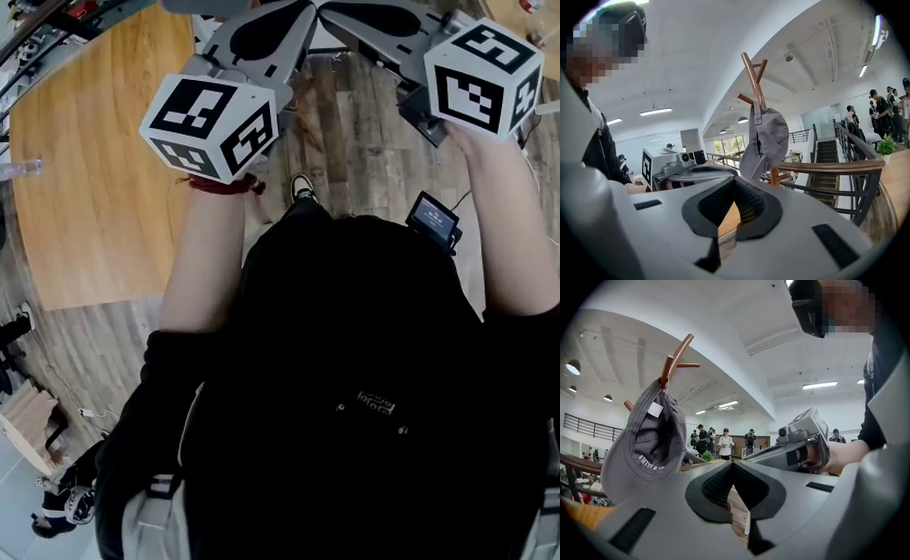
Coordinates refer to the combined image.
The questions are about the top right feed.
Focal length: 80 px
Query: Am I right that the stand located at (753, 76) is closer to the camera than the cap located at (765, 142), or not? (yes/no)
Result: no
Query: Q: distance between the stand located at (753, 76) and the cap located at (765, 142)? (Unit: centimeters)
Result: about 27.7 cm
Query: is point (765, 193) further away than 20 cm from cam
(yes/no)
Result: no
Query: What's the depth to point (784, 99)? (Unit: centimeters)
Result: about 513.2 cm
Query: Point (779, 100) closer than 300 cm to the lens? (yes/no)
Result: no
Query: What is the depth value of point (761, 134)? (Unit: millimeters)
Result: about 199 mm
